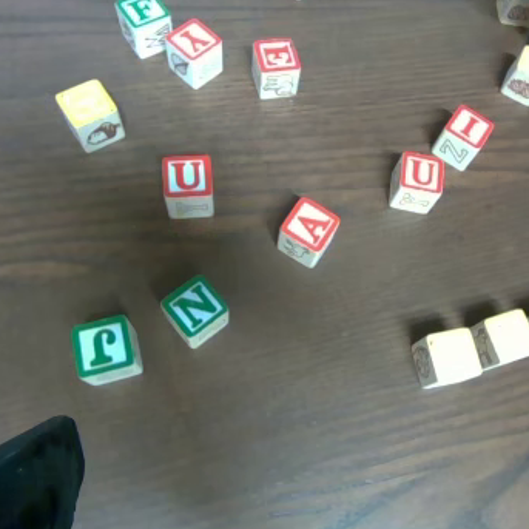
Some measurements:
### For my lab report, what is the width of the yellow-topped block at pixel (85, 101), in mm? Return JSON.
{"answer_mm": 29}

